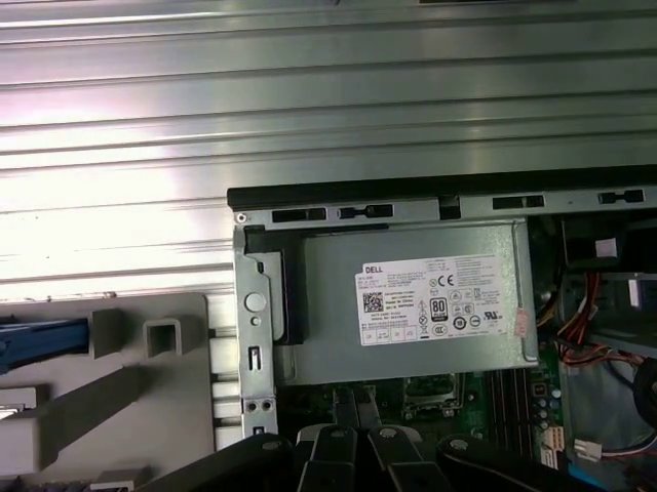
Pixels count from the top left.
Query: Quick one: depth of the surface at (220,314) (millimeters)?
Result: It's roughly 366 mm from the lens.
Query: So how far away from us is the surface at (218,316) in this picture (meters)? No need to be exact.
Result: I'd estimate 0.37 m.
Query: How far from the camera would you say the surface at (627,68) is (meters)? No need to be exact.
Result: 0.39 m or so.
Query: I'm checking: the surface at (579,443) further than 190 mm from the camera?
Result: Yes.
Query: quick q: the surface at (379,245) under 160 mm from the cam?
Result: No.
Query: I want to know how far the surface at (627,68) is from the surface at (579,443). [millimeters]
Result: The distance is about 354 mm.
